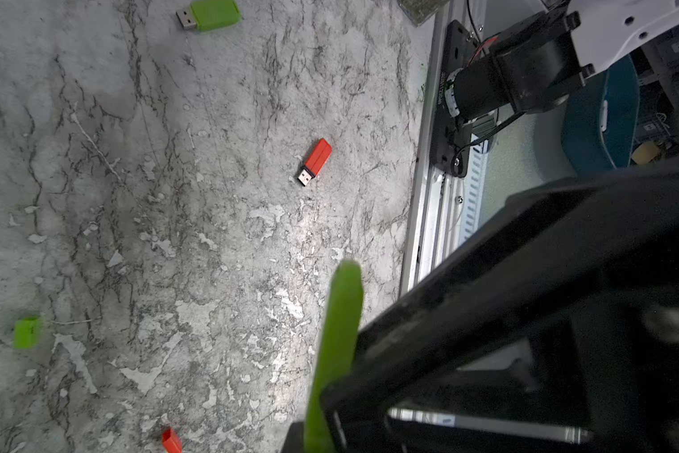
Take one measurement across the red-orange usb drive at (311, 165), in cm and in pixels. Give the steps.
Real size ≈ 4.9 cm
Endpoints: (301, 182), (327, 142)
Size in the image = √((327 − 301)² + (182 − 142)²) = 48 px
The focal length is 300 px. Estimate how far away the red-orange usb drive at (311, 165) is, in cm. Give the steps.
Depth = focal length × real size ÷ size in the image = 300 × 4.9 ÷ 48 = 30.6 cm
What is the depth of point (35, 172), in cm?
20.3
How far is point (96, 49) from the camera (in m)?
0.219
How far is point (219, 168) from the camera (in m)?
0.263
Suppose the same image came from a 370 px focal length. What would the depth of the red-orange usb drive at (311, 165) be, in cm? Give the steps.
Depth = focal length × real size ÷ size in the image = 370 × 4.9 ÷ 48 = 37.8 cm
